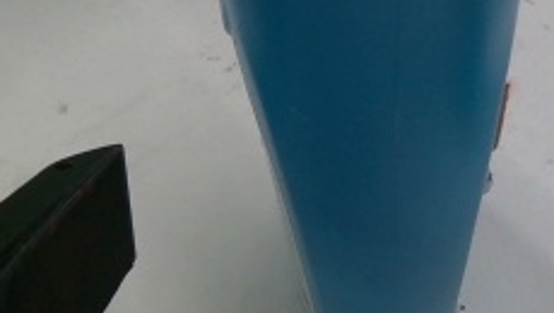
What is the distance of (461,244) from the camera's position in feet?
0.366

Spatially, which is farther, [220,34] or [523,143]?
[220,34]

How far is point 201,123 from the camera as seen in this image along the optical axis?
0.826 ft

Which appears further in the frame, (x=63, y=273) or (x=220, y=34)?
(x=220, y=34)

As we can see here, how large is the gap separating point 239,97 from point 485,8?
0.660 ft

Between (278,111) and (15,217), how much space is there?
3.9 centimetres

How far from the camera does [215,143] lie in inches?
9.58

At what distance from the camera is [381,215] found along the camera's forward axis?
3.70 inches

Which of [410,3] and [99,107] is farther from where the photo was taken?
[99,107]

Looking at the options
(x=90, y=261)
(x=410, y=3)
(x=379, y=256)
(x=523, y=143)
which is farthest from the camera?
(x=523, y=143)

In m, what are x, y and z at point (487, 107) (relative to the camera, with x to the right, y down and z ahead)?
(0.034, -0.008, 0.081)

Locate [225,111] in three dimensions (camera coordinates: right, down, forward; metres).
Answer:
(-0.024, -0.022, 0.254)

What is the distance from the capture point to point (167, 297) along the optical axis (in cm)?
20.0

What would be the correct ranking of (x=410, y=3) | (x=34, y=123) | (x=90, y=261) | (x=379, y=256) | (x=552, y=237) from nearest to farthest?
(x=410, y=3) < (x=90, y=261) < (x=379, y=256) < (x=552, y=237) < (x=34, y=123)

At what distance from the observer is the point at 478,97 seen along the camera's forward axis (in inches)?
3.02

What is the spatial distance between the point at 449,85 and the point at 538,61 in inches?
8.02

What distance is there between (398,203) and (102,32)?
26.3cm

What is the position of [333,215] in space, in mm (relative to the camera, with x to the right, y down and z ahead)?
(11, 11, 97)

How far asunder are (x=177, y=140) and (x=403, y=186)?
0.174 metres

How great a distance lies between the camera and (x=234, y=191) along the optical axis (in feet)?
0.739

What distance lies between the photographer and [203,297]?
7.79 inches

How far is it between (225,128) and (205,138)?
0.033 feet

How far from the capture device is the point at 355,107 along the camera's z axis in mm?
74
